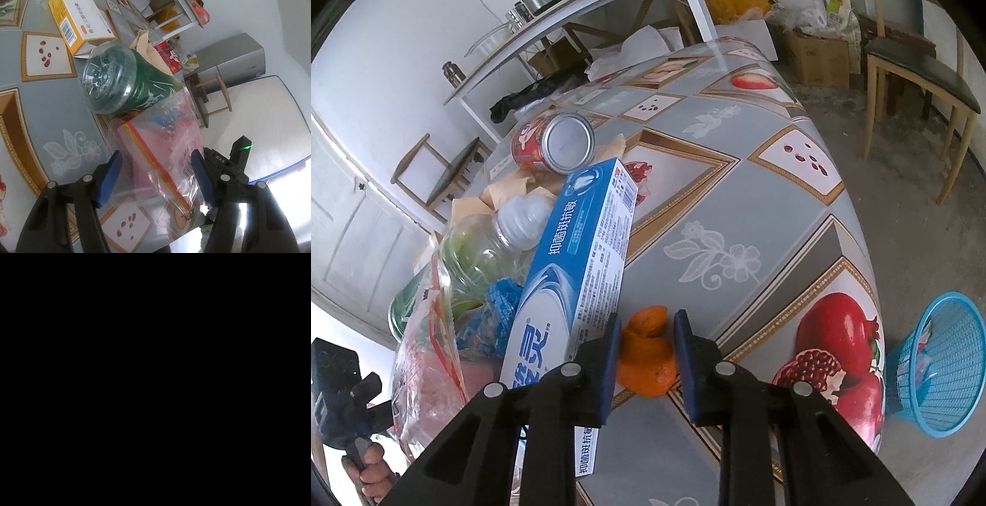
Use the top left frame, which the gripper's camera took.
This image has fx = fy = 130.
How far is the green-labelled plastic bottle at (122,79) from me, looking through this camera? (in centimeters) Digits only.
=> 9.6
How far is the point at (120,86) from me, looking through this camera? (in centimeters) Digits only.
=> 9.8
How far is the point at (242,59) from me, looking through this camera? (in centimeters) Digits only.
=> 148.5
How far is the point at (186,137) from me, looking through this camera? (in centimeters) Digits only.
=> 15.8
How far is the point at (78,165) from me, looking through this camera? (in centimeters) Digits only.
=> 10.1
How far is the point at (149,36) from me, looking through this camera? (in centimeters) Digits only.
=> 39.6
